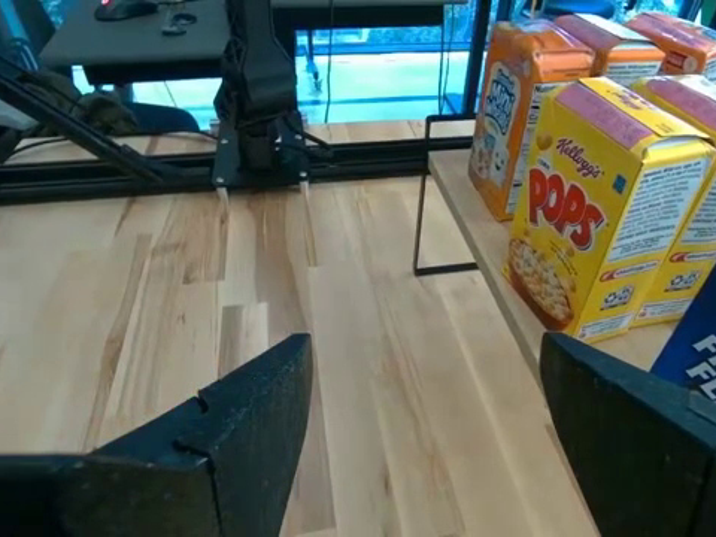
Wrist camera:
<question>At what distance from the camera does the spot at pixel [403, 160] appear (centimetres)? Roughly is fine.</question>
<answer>Roughly 70cm from the viewpoint.</answer>
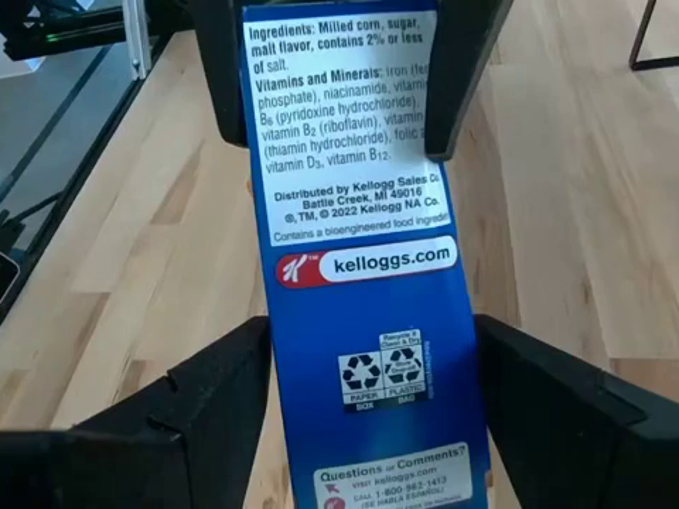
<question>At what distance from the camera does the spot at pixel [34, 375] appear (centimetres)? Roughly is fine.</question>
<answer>Roughly 34cm from the viewpoint.</answer>
